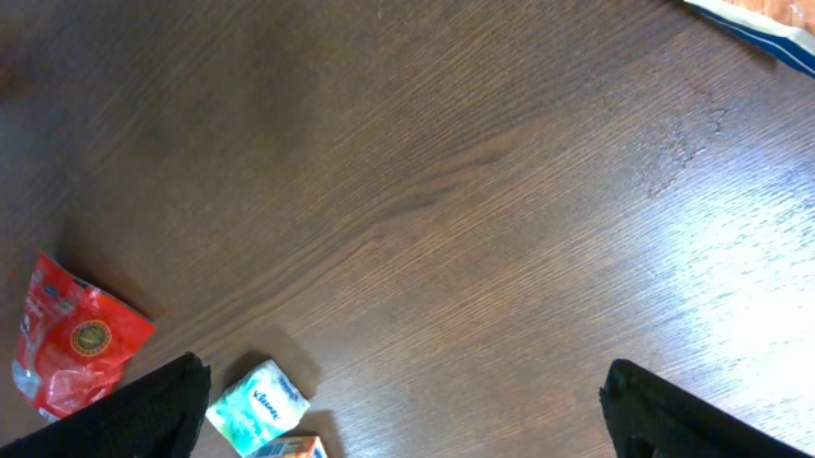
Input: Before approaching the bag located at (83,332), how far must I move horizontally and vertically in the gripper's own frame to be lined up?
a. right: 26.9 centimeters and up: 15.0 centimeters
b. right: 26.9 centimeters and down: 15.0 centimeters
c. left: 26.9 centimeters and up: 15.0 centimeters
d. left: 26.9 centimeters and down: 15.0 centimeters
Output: d
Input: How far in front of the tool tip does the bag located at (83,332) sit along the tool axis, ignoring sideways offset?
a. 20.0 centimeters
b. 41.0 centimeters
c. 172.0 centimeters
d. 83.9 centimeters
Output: a
